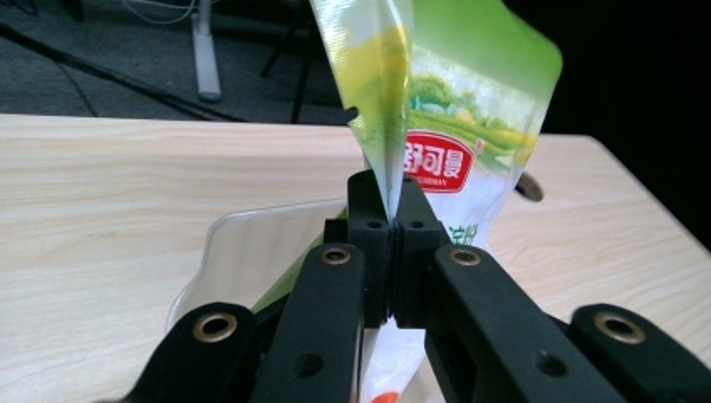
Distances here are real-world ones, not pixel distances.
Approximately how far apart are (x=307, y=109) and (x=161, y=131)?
1105 mm

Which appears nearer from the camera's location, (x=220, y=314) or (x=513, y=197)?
(x=220, y=314)

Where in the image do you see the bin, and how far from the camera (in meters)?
(243, 242), 0.156 meters

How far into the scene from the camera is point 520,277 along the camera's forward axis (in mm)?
311

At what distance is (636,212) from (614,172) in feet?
0.25

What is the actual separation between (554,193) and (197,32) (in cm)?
139.3

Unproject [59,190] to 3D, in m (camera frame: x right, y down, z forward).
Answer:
(-0.178, -0.007, 0.217)

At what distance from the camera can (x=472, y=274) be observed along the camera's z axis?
0.232 feet

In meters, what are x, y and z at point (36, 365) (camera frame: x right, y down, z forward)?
(-0.145, 0.074, 0.165)

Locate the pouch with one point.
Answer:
(436,126)

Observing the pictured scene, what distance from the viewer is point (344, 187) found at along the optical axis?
1.001ft

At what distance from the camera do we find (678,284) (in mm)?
394

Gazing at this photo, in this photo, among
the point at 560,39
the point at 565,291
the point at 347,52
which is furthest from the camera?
the point at 560,39

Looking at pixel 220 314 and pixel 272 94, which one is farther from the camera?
pixel 272 94

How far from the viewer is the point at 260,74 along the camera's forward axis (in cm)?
139.5

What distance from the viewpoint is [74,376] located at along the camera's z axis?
167 millimetres

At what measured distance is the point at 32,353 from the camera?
0.547ft

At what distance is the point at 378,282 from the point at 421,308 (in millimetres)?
12

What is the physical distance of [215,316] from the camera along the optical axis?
0.06m
